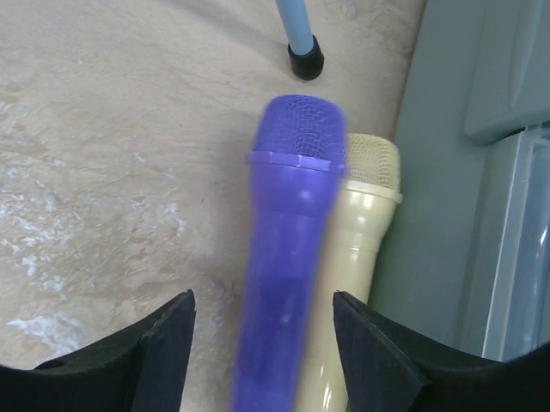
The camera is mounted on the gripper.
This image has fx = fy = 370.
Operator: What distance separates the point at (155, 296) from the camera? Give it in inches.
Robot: 7.7 in
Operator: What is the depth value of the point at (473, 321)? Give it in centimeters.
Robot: 14.5 cm
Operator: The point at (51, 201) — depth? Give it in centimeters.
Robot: 17.8 cm
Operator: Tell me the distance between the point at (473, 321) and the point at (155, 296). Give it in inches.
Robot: 5.9 in
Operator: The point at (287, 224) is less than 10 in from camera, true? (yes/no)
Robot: yes
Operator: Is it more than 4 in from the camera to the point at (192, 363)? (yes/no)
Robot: yes
